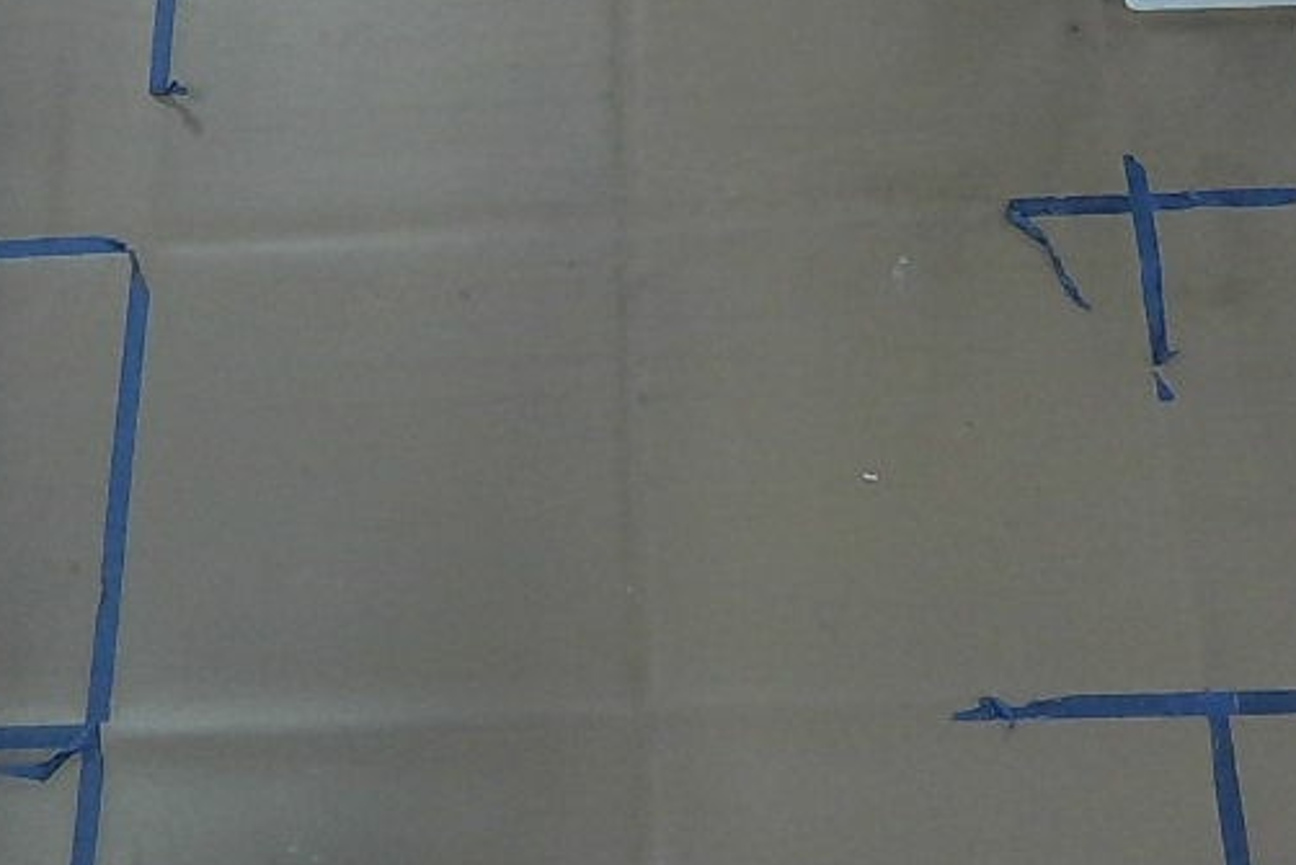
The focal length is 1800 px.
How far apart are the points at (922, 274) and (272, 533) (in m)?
0.329
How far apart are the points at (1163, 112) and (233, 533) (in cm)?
49.5
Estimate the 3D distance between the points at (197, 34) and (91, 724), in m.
0.354
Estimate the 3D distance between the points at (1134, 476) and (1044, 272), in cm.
10.6
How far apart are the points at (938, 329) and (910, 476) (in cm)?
7.5
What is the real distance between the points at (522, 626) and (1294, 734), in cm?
33.5
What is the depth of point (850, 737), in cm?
77.7
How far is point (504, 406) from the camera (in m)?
0.849
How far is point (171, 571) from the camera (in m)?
0.828
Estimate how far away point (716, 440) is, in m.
0.835
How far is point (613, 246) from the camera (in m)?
0.880
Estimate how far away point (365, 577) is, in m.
0.820
